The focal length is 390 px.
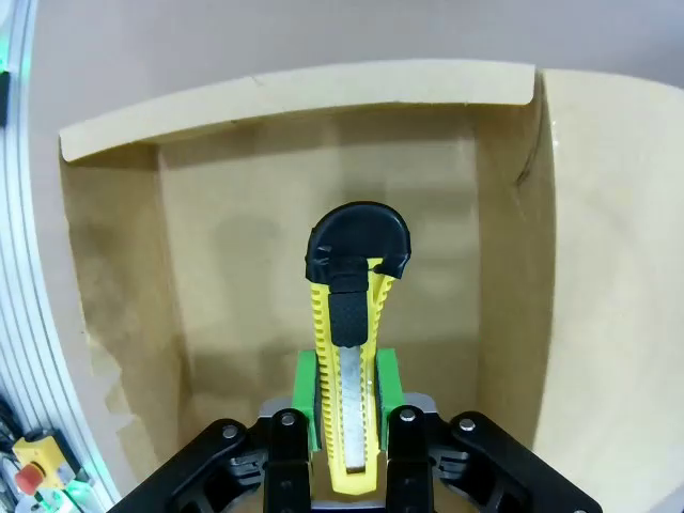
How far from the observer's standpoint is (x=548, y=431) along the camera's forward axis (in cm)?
13.3

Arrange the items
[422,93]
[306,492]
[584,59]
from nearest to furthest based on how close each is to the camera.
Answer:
[306,492], [422,93], [584,59]

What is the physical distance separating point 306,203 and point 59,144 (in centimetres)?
12.6

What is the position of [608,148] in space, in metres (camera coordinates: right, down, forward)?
(0.092, -0.041, 0.108)

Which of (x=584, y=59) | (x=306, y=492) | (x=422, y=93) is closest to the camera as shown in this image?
(x=306, y=492)

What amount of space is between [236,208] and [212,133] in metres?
0.045

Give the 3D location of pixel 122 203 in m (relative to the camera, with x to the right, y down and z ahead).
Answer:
(-0.107, -0.030, 0.165)

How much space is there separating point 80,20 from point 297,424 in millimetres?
283

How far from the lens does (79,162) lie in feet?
0.428

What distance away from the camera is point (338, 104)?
11.2 centimetres

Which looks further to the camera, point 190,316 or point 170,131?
point 190,316

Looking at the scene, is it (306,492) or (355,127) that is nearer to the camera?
(306,492)

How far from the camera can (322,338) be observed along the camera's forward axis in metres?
0.134

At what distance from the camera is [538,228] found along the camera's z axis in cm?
13.2

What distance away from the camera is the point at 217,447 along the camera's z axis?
0.092 m

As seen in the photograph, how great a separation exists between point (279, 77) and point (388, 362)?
0.333ft

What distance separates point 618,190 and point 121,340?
0.704 feet

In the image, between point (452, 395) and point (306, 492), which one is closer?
point (306, 492)

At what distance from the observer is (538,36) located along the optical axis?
0.579 ft

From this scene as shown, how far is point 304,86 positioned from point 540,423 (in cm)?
15.1

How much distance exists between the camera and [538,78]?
0.109m

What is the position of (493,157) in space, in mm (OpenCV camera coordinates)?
(71, -51, 170)

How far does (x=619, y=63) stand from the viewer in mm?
175
